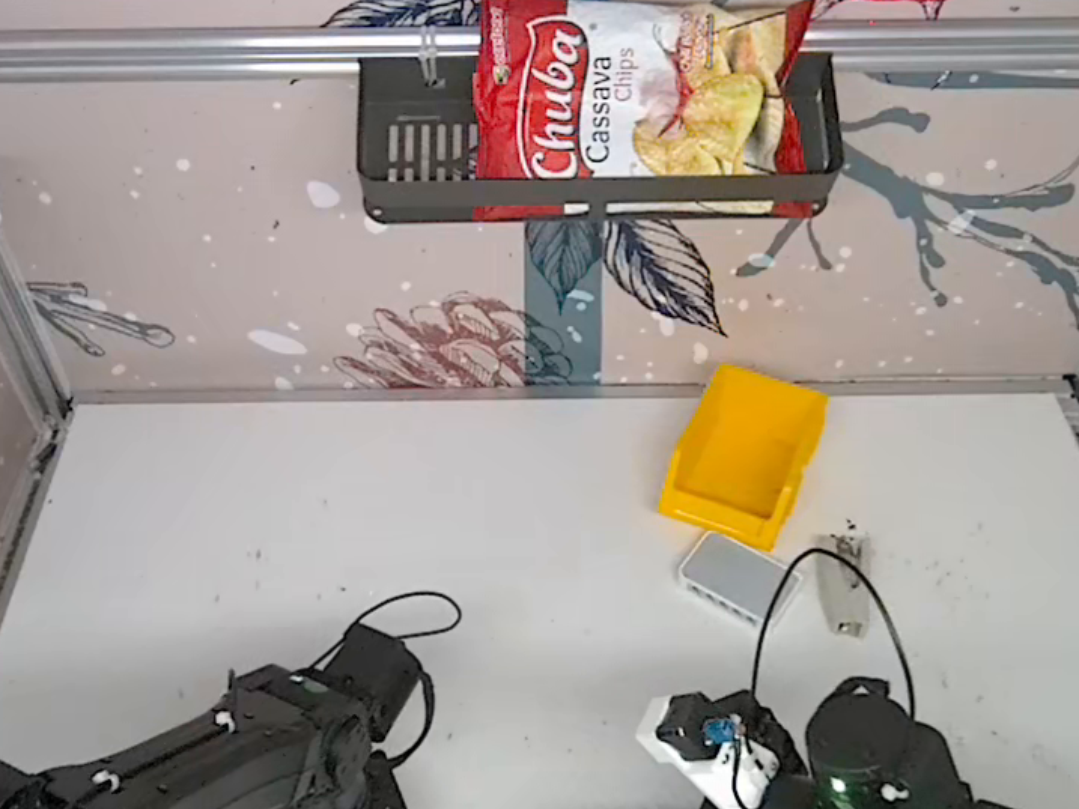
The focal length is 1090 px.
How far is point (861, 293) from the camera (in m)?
1.198
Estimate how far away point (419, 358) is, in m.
1.243
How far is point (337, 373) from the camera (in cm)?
126.3
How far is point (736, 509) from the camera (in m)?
1.081
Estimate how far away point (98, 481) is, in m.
1.176
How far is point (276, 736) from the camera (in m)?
0.612
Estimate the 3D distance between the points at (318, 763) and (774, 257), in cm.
75.8
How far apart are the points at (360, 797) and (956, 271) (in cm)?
83.0
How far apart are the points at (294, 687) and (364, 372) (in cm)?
63.1
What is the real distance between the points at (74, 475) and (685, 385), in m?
0.685
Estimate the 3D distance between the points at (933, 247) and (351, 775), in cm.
82.7
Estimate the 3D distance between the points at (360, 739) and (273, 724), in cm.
8.6
